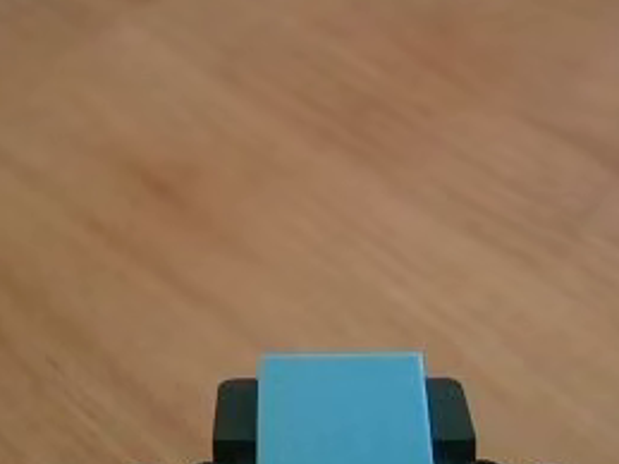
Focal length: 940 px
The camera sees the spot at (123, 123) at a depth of 28.9 cm.
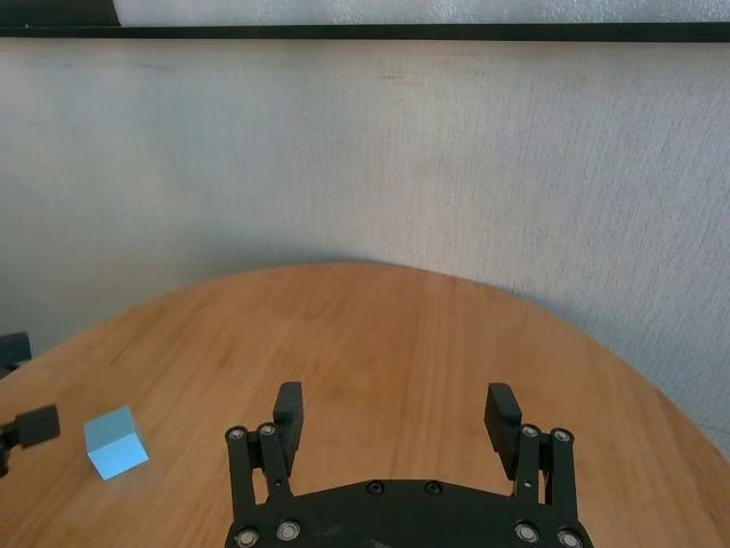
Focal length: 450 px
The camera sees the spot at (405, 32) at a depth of 36.7 cm.
